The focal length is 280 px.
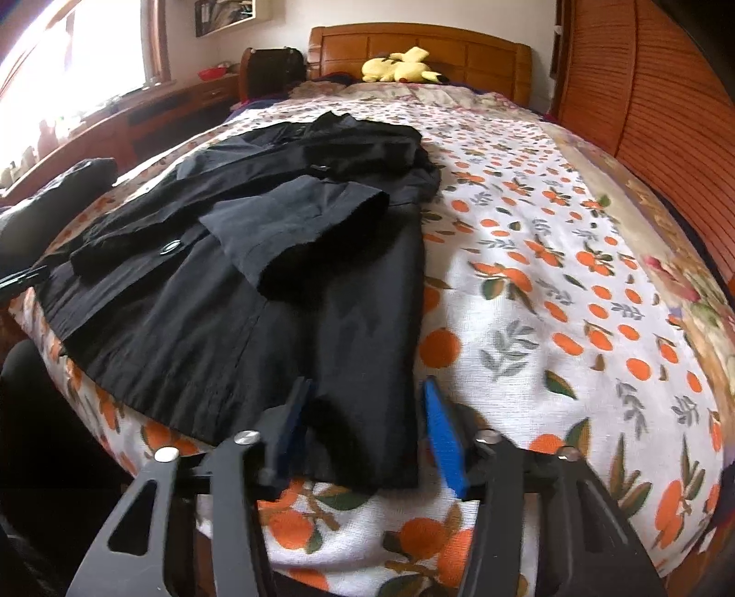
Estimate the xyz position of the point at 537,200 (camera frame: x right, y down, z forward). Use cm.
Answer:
(23.7, -15.6, 32.0)

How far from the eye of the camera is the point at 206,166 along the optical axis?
0.391 metres

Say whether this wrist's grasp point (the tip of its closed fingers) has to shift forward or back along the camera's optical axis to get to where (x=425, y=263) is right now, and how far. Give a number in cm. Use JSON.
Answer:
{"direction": "forward", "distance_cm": 4.1}

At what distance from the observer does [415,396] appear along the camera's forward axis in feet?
0.405

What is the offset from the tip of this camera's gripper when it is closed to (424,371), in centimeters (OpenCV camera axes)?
(2.6, -0.8, 0.3)

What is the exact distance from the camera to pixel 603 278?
0.662ft

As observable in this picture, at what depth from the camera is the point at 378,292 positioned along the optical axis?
0.155 m

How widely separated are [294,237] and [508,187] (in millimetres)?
329

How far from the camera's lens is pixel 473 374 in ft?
0.408

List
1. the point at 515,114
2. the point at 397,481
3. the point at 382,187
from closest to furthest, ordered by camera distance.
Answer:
the point at 397,481, the point at 382,187, the point at 515,114

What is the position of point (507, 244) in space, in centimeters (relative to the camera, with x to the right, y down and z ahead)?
(12.7, -6.2, 22.9)

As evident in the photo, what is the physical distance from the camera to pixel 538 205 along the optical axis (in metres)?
0.309

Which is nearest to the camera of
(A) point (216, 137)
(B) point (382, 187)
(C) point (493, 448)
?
(C) point (493, 448)

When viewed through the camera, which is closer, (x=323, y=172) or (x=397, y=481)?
(x=397, y=481)

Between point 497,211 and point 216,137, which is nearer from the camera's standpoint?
point 497,211

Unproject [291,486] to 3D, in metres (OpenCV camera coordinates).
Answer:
(-0.033, 0.075, 0.103)

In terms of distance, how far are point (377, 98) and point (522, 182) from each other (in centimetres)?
116.2

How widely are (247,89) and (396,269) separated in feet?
5.021

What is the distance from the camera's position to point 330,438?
107 mm

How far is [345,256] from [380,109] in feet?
3.055

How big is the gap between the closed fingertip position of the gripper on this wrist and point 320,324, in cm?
4.3

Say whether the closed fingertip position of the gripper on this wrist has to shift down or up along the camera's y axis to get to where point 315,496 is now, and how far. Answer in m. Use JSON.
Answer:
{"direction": "down", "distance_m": 0.041}

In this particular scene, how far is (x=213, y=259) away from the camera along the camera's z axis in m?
0.192

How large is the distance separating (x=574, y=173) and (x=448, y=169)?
277mm

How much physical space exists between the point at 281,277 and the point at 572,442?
0.176m

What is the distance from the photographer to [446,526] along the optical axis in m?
0.085

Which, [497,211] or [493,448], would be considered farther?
[497,211]
